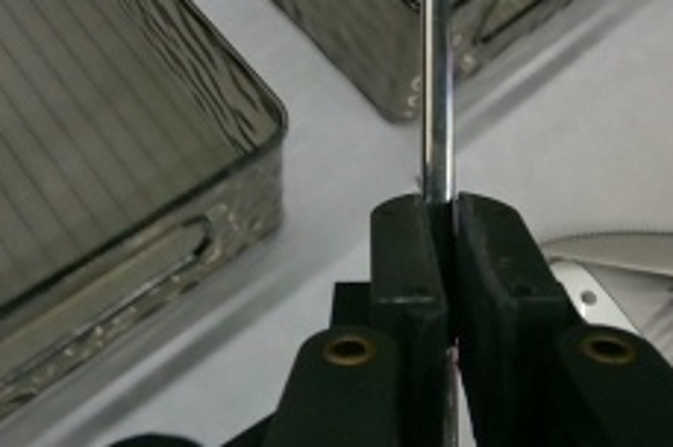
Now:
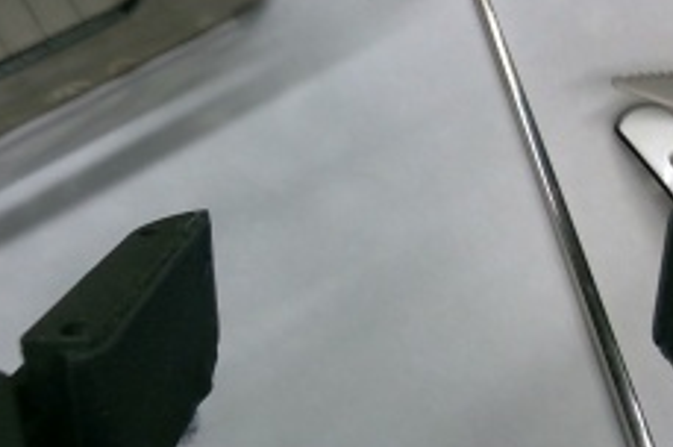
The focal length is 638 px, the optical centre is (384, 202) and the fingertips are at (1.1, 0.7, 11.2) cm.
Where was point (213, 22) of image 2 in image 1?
[248, 245]
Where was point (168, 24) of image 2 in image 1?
[221, 254]
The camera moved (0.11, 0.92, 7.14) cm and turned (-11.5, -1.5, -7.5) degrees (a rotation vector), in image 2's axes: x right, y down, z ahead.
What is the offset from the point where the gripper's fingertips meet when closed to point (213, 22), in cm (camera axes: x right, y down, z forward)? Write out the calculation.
In image 1: (248, 245)
Lens distortion: small
With the camera's turn undone = (248, 245) rotated by (11.5, 1.5, 7.5) degrees = (268, 100)
Shift in y = 100 − 22 = 78 px
Pixels from centre = 100 − 202 = -102 px
Depth = (focal length × move down − pixels from centre × move ahead) ÷ shift = (638 × 0.92 − (-102) × 7.14) ÷ 78 = (586.96 − (-728.28)) ÷ 78 = 1315.24 ÷ 78 = 16.9 cm
Right of the camera = (x − centre x) × depth ÷ focal length = (213 − 384) × 16.9 ÷ 638 = -4.5 cm
Down from the camera = (y − centre y) × depth ÷ focal length = (22 − 202) × 16.9 ÷ 638 = -4.8 cm
Offset = (right, down, depth) − fingertips = (-4.5, -4.8, 16.9) − (1.1, 0.7, 11.2) = (-5.6, -5.5, 5.7) cm
Is that point where the fingertips would close? no
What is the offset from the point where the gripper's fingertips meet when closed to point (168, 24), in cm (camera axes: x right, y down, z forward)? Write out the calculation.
In image 1: (221, 254)
Lens distortion: small
With the camera's turn undone = (221, 254) rotated by (11.5, 1.5, 7.5) degrees = (241, 105)
Shift in y = 105 − 24 = 81 px
Pixels from centre = 105 − 202 = -97 px
Depth = (focal length × move down − pixels from centre × move ahead) ÷ shift = (638 × 0.92 − (-97) × 7.14) ÷ 81 = (586.96 − (-692.58)) ÷ 81 = 1279.54 ÷ 81 = 15.8 cm
Right of the camera = (x − centre x) × depth ÷ focal length = (168 − 384) × 15.8 ÷ 638 = -5.3 cm
Down from the camera = (y − centre y) × depth ÷ focal length = (24 − 202) × 15.8 ÷ 638 = -4.4 cm
Offset = (right, down, depth) − fingertips = (-5.3, -4.4, 15.8) − (1.1, 0.7, 11.2) = (-6.4, -5.1, 4.6) cm
Is that point where the fingertips would close? no
